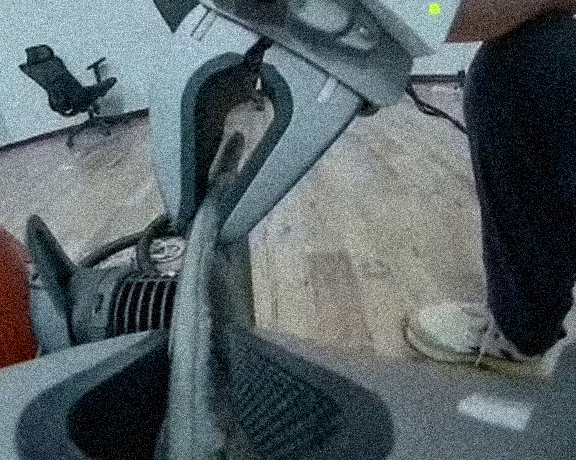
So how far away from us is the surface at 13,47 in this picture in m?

About 1.58 metres.

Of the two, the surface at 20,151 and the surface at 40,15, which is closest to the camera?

The surface at 40,15.

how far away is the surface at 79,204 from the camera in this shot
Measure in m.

About 0.97 metres.

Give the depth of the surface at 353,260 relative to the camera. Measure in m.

About 0.70 metres.

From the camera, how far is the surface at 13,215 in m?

About 0.91 metres.

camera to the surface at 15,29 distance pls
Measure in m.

About 1.47 metres.

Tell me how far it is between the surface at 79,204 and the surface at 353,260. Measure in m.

About 1.14 metres.

